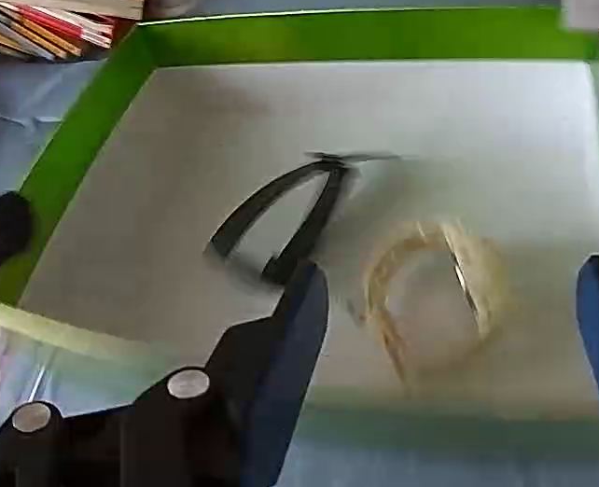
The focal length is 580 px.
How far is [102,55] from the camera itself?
0.46m

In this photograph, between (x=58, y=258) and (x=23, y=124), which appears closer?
(x=58, y=258)

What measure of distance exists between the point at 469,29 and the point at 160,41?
191 mm

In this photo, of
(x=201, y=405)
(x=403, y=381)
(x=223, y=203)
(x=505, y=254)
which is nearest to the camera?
(x=201, y=405)

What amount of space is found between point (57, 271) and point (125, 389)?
82mm

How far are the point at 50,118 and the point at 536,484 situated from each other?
1.377ft

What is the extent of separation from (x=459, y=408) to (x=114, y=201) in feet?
0.78

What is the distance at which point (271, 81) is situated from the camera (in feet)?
1.10

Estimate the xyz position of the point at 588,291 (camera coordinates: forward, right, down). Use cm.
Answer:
(10.4, 5.6, 1.1)

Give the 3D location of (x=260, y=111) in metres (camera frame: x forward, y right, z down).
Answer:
(0.345, -0.025, -0.079)

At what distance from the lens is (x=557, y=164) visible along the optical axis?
0.899 ft

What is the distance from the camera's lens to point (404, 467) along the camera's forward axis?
0.713 feet

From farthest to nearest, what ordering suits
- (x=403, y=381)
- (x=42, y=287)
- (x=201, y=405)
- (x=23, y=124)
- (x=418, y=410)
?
(x=23, y=124) > (x=42, y=287) > (x=403, y=381) > (x=418, y=410) > (x=201, y=405)

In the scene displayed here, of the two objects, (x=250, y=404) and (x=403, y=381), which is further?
(x=403, y=381)

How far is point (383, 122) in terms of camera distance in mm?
318

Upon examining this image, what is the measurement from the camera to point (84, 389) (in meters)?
0.28

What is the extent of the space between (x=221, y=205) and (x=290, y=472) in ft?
0.50

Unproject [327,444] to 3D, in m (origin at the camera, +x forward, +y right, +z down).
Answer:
(0.231, 0.008, 0.084)

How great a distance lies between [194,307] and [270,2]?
314 millimetres

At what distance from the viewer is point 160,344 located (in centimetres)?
28.2

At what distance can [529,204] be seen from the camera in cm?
26.7

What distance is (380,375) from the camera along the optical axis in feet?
0.79

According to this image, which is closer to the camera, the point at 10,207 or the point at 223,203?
the point at 10,207
